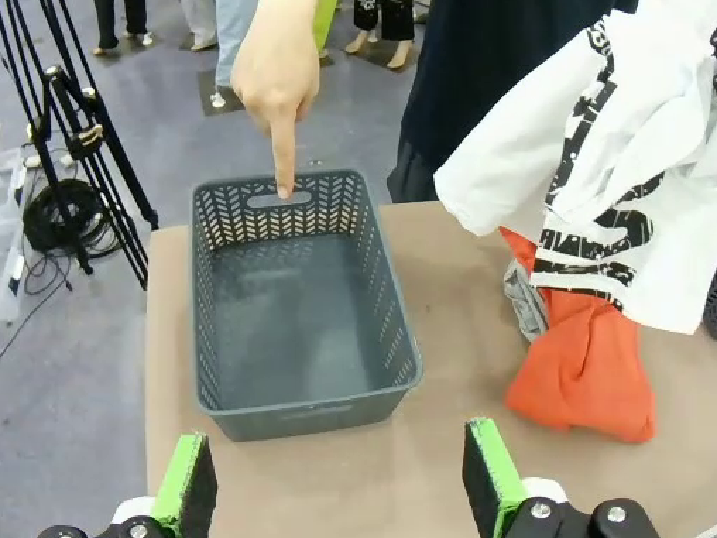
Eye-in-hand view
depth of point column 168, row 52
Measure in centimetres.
Looks like 252.5 centimetres.
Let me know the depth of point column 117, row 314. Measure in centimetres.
Somewhere near 159.1 centimetres.
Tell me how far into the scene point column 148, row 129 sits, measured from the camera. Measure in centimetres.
Maybe 214.5 centimetres.
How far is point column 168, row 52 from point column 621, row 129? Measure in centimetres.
About 275.0 centimetres, straight-line.
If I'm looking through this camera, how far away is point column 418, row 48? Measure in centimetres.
Somewhere near 266.7 centimetres.
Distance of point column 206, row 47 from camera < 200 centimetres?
No
